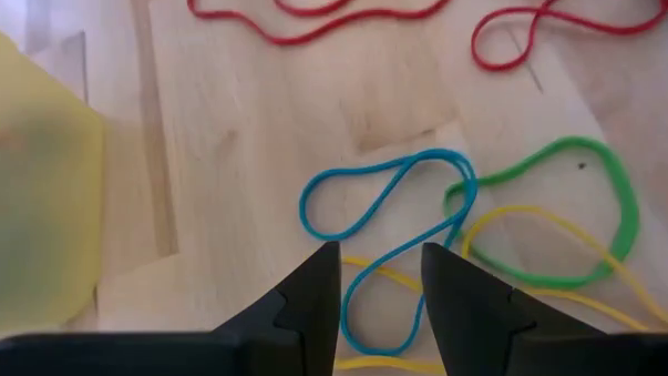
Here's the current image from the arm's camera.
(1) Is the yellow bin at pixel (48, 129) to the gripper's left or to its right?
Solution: left
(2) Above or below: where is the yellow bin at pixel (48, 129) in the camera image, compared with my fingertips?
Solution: above
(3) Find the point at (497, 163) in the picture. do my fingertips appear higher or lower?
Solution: lower
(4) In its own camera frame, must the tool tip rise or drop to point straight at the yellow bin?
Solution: up
